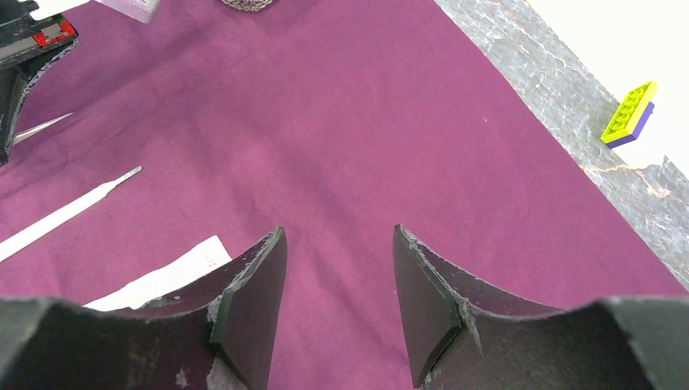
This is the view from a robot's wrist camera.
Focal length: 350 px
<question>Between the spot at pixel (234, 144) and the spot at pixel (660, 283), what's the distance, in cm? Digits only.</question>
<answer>48.8</answer>
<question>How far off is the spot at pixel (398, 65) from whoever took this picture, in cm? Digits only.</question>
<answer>38.0</answer>
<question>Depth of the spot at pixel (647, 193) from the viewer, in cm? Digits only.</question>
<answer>42.8</answer>
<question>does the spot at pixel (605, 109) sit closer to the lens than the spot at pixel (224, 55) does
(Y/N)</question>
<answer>N</answer>
